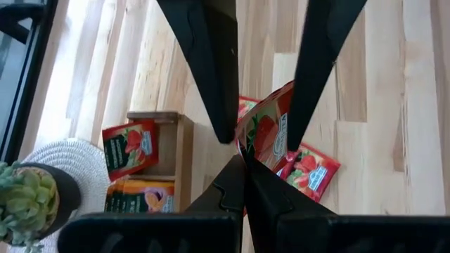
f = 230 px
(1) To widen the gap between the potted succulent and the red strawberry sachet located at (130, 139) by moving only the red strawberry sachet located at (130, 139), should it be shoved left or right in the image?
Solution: Right.
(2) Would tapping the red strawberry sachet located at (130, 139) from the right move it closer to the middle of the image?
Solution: No.
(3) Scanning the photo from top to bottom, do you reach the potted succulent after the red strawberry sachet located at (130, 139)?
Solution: Yes.
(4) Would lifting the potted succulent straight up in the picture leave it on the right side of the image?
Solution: No.
